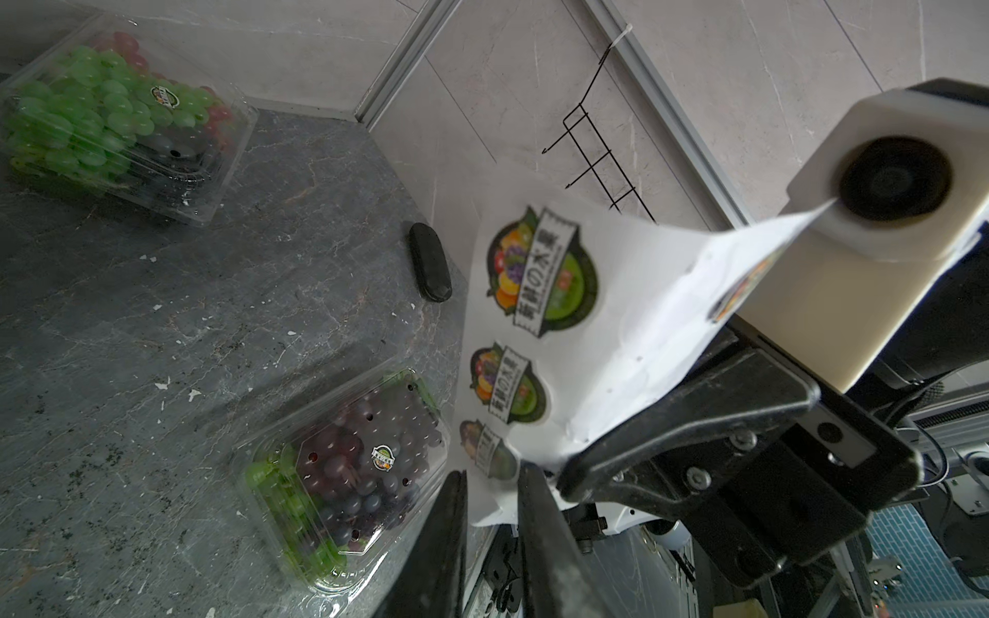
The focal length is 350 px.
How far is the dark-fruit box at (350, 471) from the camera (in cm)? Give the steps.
Real span ≈ 15.3 cm
Edges: (312, 403), (392, 545)
Apparent span = √((392 - 312)² + (545 - 403)²) = 163 px
Depth = focal length × real span / apparent span = 350 × 15.3 / 163 = 32.9 cm
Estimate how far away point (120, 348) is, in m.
0.303
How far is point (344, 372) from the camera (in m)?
0.449
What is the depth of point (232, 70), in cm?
52.0
